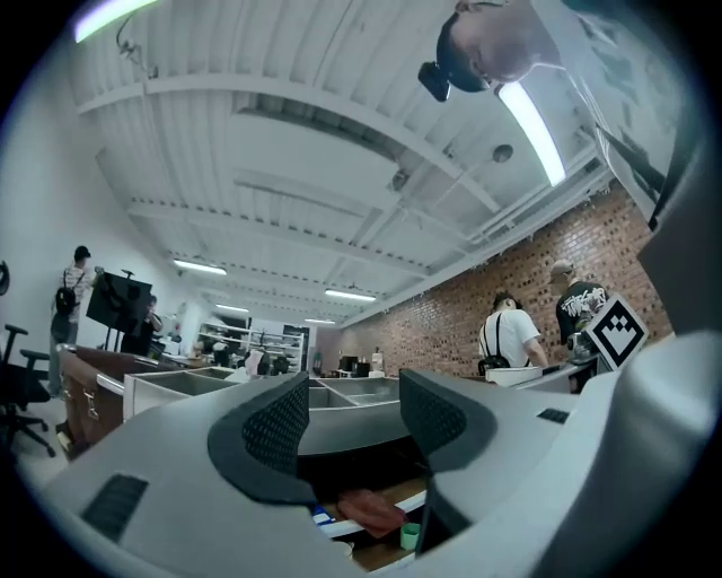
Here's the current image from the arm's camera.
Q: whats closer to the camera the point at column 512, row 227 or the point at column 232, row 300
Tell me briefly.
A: It's the point at column 512, row 227.
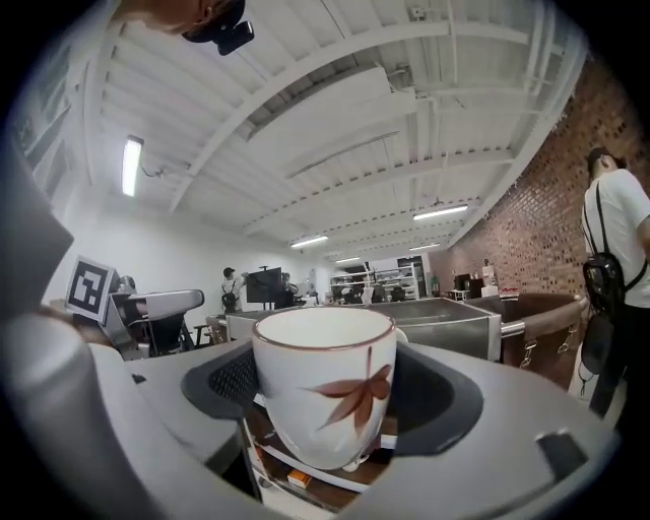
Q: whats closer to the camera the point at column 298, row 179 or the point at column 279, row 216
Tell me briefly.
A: It's the point at column 298, row 179.
